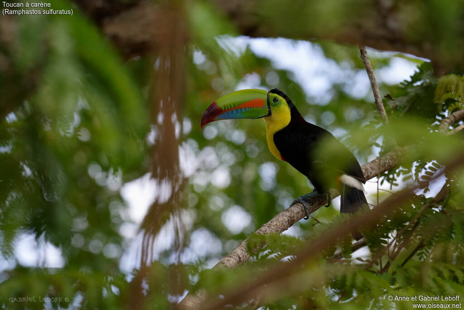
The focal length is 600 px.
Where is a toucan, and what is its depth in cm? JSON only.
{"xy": [298, 145], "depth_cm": 126.2}
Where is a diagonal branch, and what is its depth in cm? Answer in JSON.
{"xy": [373, 83], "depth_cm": 113.5}
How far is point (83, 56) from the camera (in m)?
0.702
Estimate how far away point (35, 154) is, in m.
1.002
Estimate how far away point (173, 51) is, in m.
0.652
